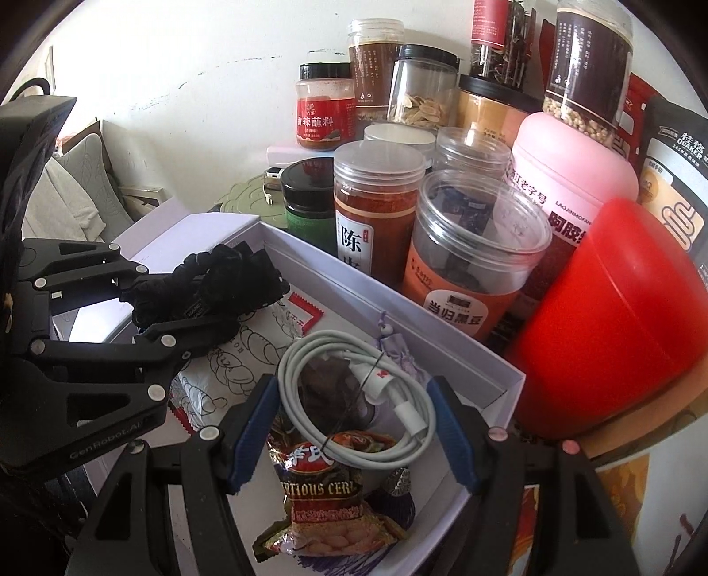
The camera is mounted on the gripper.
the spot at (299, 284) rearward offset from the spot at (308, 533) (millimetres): 138
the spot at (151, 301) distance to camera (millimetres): 111
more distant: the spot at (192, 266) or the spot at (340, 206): spot at (340, 206)
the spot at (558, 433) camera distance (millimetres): 134
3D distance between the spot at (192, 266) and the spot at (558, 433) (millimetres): 252
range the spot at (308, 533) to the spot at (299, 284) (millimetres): 183
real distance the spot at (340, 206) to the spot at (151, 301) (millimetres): 127
